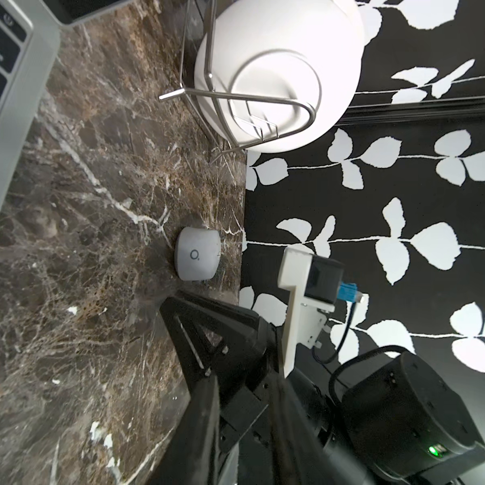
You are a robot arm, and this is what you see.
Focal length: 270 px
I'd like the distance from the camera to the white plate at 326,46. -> 28.0 cm
